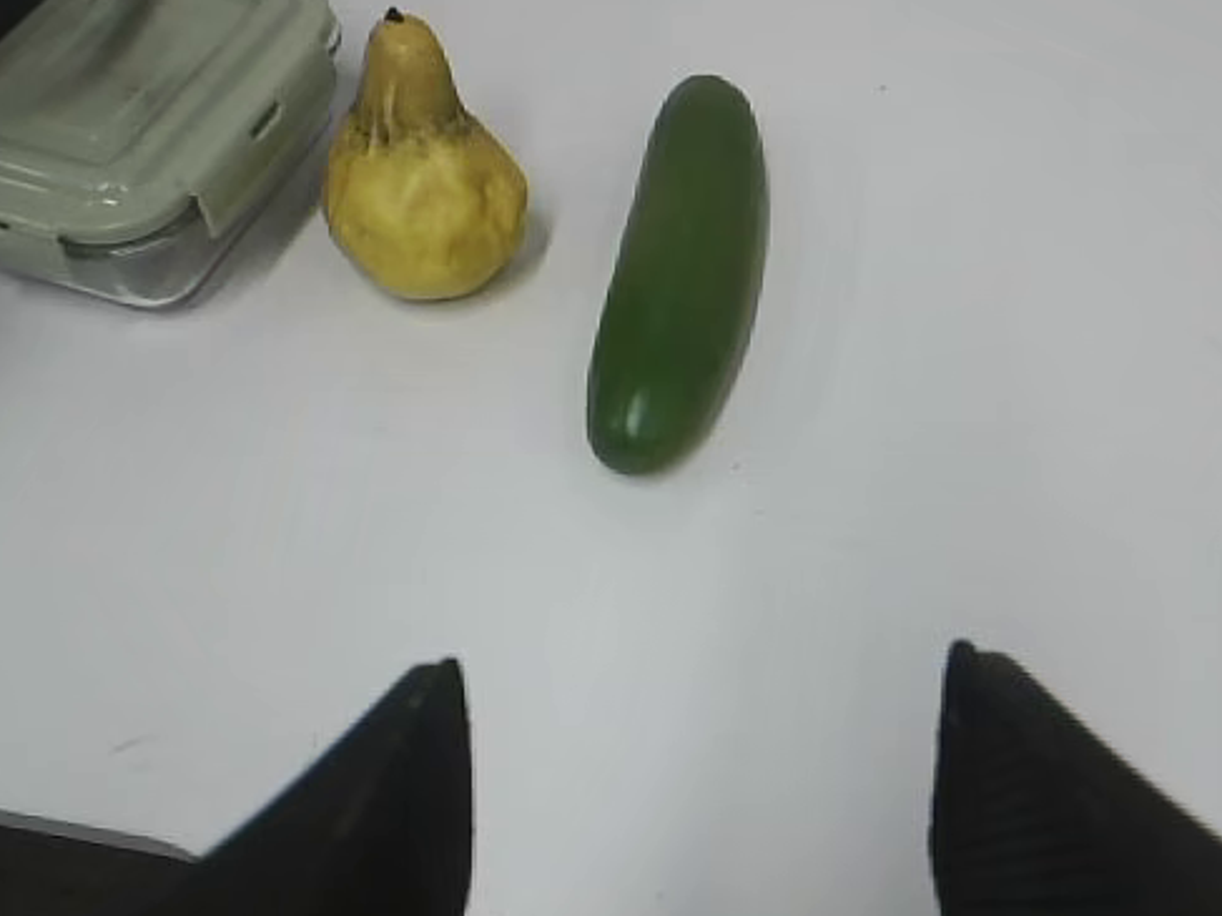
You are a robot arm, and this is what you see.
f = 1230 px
### How far should the jaws open to grab the cucumber seen at (x=686, y=287)? [inches] Answer in JSON.
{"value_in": 1.9}

### How far should the jaws open to grab the pear seen at (x=422, y=186)? [inches] Answer in JSON.
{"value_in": 2.3}

### What is the distance between the camera and the cucumber seen at (x=686, y=287)? [inches] Answer in JSON.
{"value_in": 15.3}

